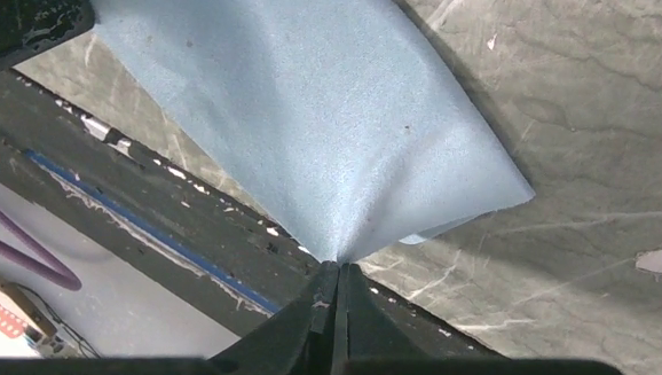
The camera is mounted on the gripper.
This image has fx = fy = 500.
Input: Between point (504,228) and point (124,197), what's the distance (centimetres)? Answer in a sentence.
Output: Measured point to point, point (504,228) and point (124,197) are 20.7 centimetres apart.
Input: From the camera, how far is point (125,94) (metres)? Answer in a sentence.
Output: In camera coordinates, point (125,94) has a depth of 0.209 metres.
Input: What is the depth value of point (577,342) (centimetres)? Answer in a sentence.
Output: Relative to the camera, point (577,342) sits at a depth of 15.1 centimetres.
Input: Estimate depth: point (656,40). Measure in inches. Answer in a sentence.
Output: In camera coordinates, point (656,40) has a depth of 3.6 inches.
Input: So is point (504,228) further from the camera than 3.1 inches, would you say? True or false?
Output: true
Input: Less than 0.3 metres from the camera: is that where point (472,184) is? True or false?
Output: true
